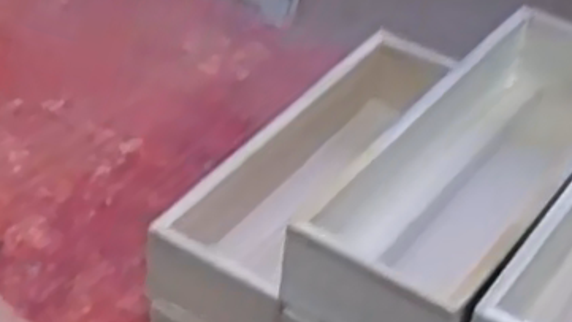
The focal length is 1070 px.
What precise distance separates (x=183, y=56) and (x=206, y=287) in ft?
1.43

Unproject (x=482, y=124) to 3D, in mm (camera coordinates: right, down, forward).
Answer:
(130, -24, 723)

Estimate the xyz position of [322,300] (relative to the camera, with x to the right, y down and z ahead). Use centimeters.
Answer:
(2.0, 7.6, 58.5)

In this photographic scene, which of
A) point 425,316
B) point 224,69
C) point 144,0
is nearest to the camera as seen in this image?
point 425,316

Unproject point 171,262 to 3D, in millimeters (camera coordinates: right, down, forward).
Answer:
(-70, 62, 653)

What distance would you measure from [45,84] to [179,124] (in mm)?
138

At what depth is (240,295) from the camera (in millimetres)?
630

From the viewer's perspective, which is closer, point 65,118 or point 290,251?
point 290,251

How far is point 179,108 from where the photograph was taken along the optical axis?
95.4 cm

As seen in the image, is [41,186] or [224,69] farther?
[224,69]

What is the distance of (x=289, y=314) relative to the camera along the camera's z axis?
0.61 m

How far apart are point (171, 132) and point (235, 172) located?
247 mm

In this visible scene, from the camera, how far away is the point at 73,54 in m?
0.97

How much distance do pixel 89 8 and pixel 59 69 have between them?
0.613 feet

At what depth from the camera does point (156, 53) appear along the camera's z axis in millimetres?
1070

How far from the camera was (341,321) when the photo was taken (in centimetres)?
58.6

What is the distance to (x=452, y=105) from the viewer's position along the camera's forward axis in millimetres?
686

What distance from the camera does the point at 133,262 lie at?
78.4cm

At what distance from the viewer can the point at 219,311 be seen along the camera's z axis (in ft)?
2.13

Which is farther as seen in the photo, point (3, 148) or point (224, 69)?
point (224, 69)

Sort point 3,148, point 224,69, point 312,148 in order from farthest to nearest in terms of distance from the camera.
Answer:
point 224,69 → point 3,148 → point 312,148

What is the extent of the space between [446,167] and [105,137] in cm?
34.6

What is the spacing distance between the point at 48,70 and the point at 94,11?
0.582 feet
